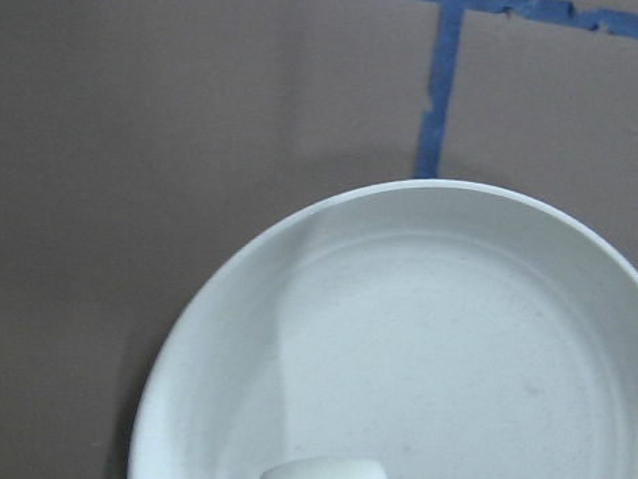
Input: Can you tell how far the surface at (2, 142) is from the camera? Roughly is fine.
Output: 23 centimetres
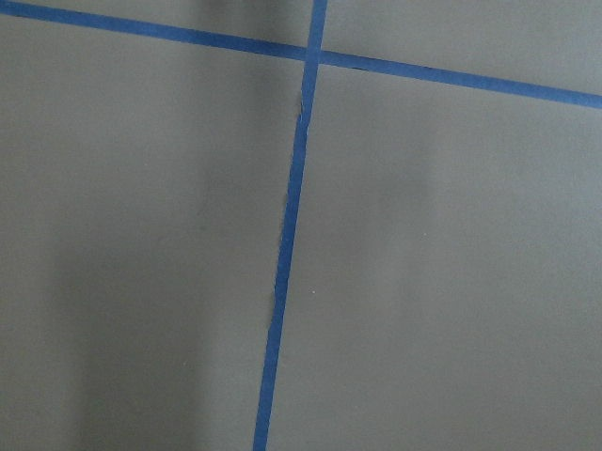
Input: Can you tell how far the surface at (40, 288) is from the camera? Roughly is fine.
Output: 31 centimetres
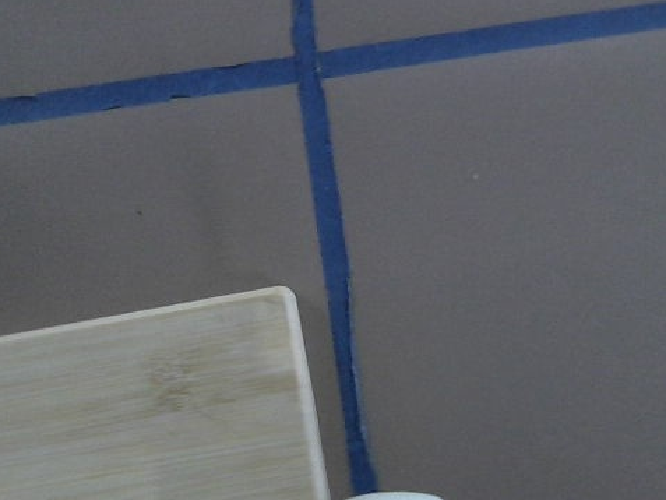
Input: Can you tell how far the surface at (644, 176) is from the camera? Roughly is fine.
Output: 24 centimetres
